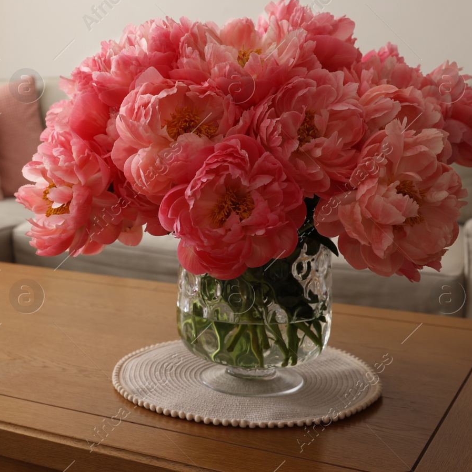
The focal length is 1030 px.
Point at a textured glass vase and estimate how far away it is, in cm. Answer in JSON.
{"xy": [259, 322], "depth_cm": 114.2}
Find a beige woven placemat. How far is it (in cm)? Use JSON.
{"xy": [203, 403], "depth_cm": 117.6}
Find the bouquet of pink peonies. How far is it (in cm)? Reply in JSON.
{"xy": [256, 146], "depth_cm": 102.9}
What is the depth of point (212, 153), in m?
1.030
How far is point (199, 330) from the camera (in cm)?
117.4
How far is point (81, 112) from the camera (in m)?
1.092
